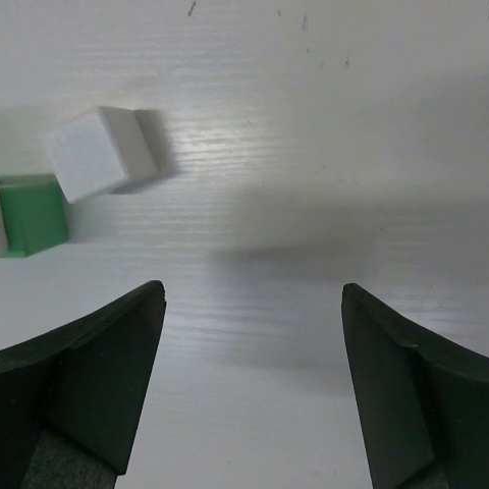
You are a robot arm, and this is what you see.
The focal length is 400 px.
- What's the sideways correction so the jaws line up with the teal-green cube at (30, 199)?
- 3.8 in left
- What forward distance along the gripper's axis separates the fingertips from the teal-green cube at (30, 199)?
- around 1.6 in
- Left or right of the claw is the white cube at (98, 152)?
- left
